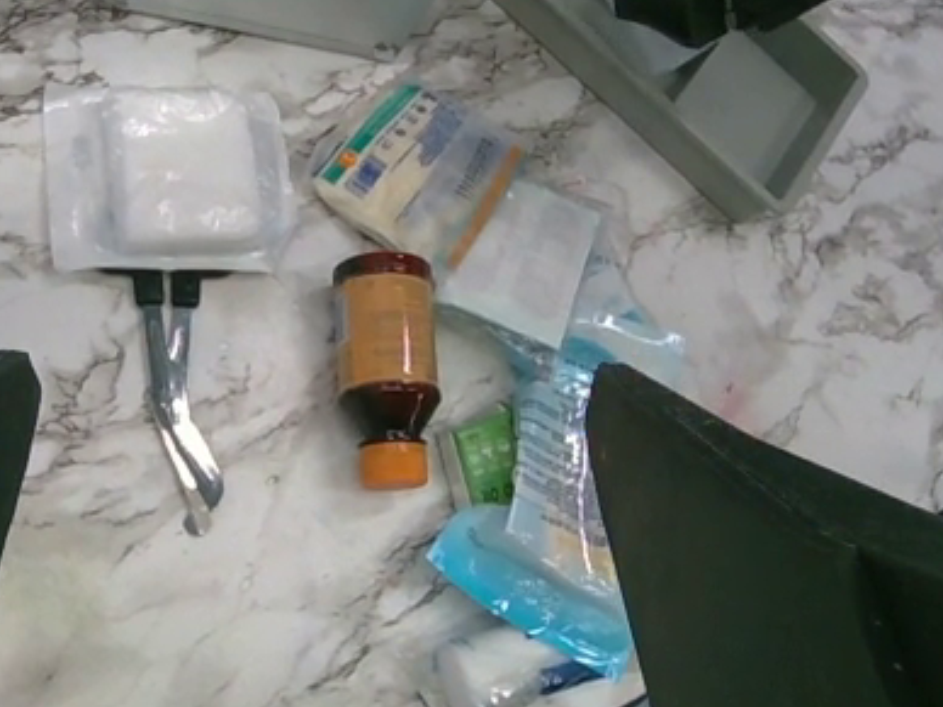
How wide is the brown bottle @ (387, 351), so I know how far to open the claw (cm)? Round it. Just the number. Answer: 4
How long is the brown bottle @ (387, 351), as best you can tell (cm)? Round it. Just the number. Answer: 10
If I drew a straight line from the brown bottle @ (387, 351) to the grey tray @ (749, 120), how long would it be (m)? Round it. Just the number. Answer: 0.32
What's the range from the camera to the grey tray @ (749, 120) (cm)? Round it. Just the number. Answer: 58
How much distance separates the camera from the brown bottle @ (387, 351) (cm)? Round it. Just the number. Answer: 40
